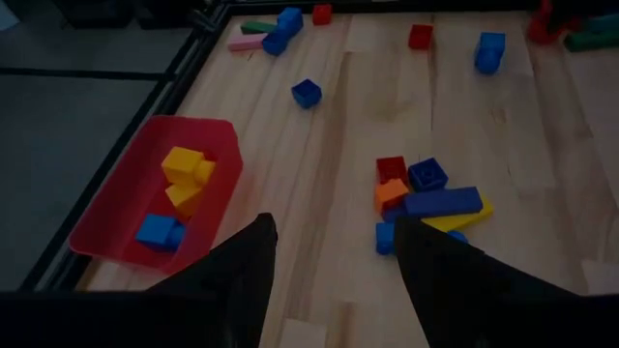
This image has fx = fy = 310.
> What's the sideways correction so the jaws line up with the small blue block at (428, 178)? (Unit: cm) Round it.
For the small blue block at (428, 178): 12 centimetres to the right.
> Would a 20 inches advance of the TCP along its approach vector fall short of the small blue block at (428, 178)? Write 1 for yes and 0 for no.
0
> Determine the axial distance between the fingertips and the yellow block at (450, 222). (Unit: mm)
Looks like 194 millimetres.
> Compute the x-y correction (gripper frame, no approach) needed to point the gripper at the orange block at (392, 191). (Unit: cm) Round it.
The sideways and vertical offset from the gripper's axis to the orange block at (392, 191) is 8 centimetres to the right and 7 centimetres down.
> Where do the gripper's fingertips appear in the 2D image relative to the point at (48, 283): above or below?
The gripper's fingertips appear above the point at (48, 283) in the 2D image.
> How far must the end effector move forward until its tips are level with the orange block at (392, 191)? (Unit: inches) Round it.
8 inches from the fingertips.
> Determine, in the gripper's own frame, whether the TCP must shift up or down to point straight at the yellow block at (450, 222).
To aim directly at the yellow block at (450, 222), the end effector must shift, in its own frame, down.
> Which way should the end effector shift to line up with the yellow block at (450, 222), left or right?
Right!
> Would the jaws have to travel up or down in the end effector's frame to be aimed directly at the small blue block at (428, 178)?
In the gripper's frame, pointing straight at the small blue block at (428, 178) requires the gripper to move down.
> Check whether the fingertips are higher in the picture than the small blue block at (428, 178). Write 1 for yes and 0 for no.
0.
